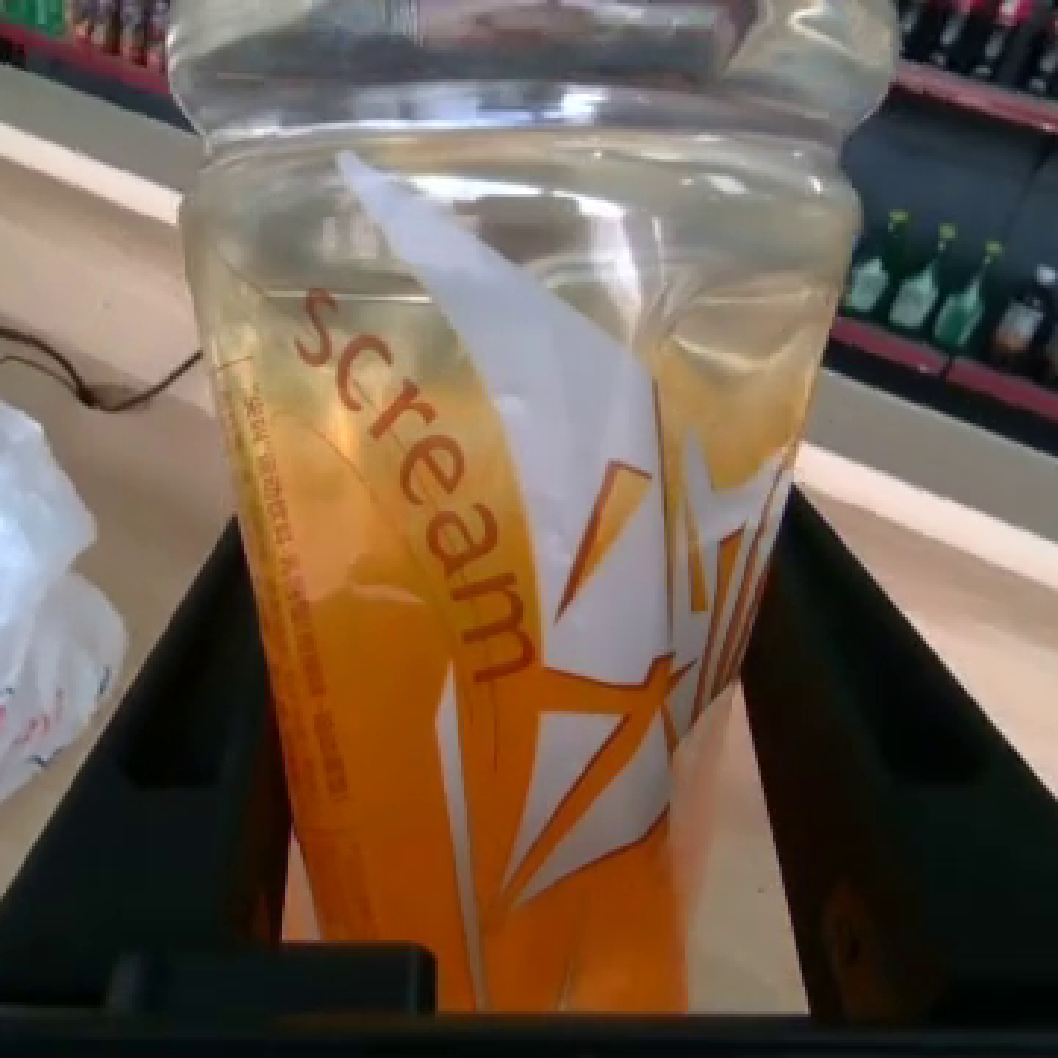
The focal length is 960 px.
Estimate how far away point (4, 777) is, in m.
0.32
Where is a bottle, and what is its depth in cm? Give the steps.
Location: (1030, 307)
Opposite edges: (1002, 368), (1051, 270)
Size in the image = √((1051 - 1002)² + (368 - 270)²) = 110 px
Actual size ≈ 17.7 cm
Depth = focal length × actual size / size in the image = 960 × 17.7 / 110 = 154.5 cm
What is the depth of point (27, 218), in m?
0.65
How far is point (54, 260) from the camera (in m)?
0.65
